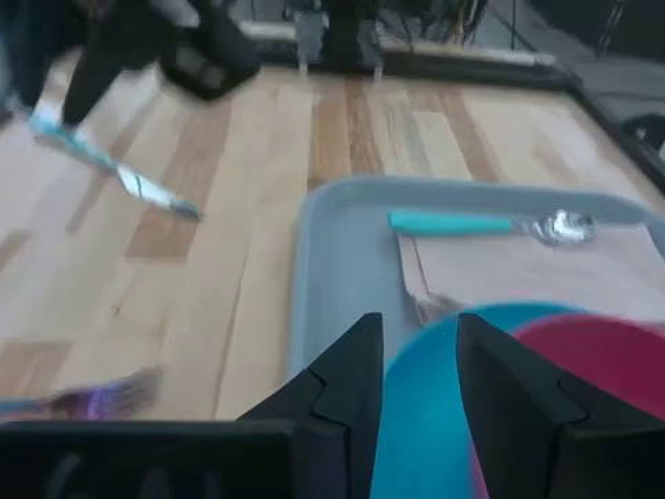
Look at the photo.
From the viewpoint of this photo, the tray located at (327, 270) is 0.35 m away.
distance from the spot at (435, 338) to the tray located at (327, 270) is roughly 0.11 m
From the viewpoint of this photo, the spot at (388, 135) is 0.53 m away.
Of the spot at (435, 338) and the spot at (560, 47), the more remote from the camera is the spot at (560, 47).
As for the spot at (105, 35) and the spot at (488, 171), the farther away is the spot at (488, 171).
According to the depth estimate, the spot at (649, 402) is 0.22 m from the camera.
